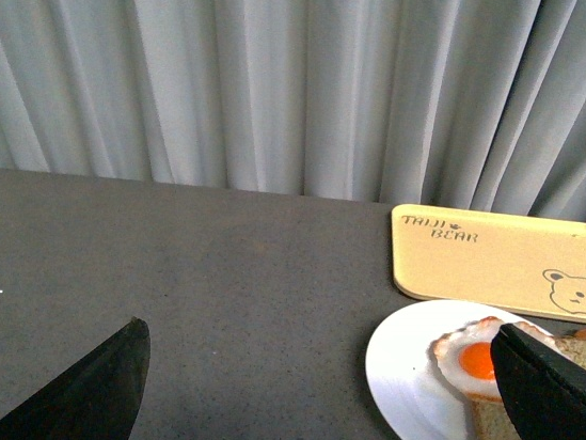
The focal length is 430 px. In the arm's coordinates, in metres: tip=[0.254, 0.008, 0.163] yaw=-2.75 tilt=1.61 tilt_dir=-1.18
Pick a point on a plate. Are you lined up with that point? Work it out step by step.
Plate: at (408, 379)
Going straight down, the gripper lands: below the picture
Gap right in the picture: about 0.116 m
Gap up in the picture: about 0.207 m
Picture right, in the arm's axes = (cos(yaw), sin(yaw)) = (cos(-2.75), sin(-2.75)) = (-0.924, -0.382)
Picture up, in the arm's axes = (-sin(yaw), cos(yaw)) = (0.382, -0.924)
Move = gap right * picture right + gap up * picture up = 0.116 * (-0.924, -0.382) + 0.207 * (0.382, -0.924) = (-0.028, -0.236) m
Goal = tip + move = (0.254, 0.008) + (-0.028, -0.236) = (0.226, -0.228) m
Distance to move = sqrt((-0.028)^2 + (-0.236)^2) = 0.238 m
Lined up (within 0.02 m)? 0.238 >= 0.02, so no
